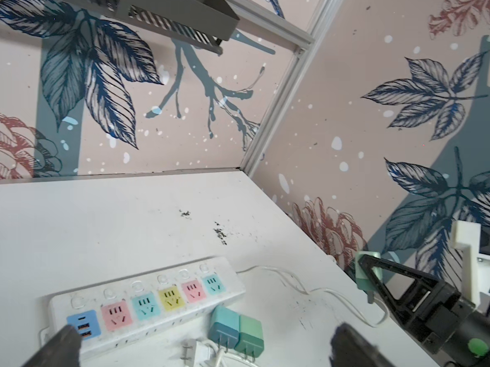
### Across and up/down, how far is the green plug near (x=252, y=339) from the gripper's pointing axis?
7.5 cm to the right and 30.7 cm down

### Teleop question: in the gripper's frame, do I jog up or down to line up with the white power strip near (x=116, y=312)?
Down

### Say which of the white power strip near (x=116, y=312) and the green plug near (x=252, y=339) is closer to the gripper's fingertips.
Nearer: the white power strip

